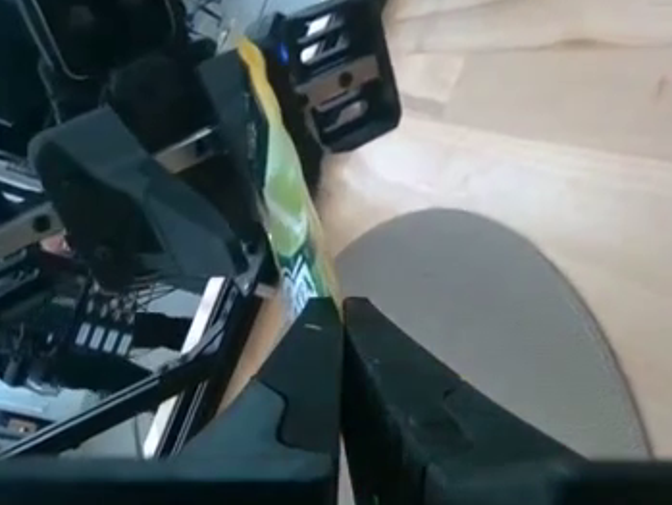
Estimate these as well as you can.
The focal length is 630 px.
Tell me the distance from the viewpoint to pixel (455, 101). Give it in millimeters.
392 mm
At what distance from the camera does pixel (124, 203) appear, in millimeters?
190 mm
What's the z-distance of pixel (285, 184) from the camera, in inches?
5.0 in
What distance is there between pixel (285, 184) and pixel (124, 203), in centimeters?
8.3 cm
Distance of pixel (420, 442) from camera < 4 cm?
No
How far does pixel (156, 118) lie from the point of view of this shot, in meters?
0.217 m
